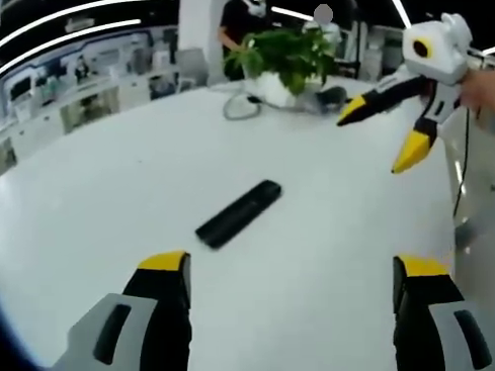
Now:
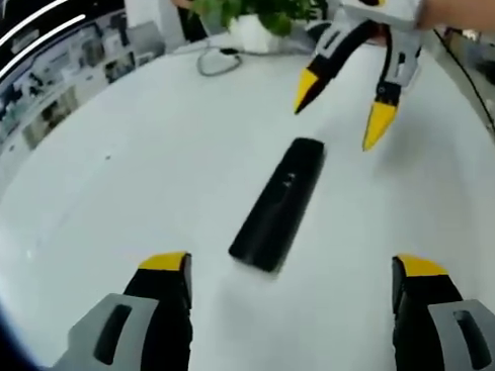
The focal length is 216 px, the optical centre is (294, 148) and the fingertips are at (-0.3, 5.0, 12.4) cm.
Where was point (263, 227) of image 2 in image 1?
[222, 224]
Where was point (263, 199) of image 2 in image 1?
[230, 210]
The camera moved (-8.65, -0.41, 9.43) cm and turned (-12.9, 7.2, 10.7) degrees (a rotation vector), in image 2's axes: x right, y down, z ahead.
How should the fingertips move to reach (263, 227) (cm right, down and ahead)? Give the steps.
In image 1: (222, 224)
Lens distortion: too large to triangulate
Depth by eye ≈ 16.3 cm
Right of the camera ≈ -2.4 cm
Down from the camera ≈ 6.3 cm
From the fingertips = (right, down, depth) - fingertips = (-2.4, 6.3, 16.3) - (-0.3, 5.0, 12.4) = (-2.1, 1.3, 3.9) cm
Would closing now pinch that exact spot? no
